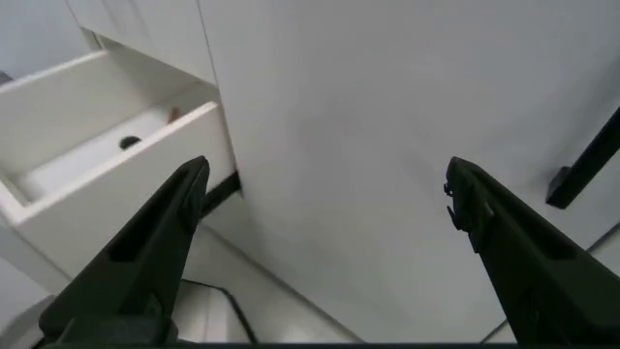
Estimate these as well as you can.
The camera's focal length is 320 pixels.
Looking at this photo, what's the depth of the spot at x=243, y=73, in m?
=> 0.34
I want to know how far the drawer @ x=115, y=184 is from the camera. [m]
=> 0.36
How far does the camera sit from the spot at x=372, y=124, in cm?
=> 28
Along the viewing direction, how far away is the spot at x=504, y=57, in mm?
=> 184
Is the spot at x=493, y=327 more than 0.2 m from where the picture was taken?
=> yes
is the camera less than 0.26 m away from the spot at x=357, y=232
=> no
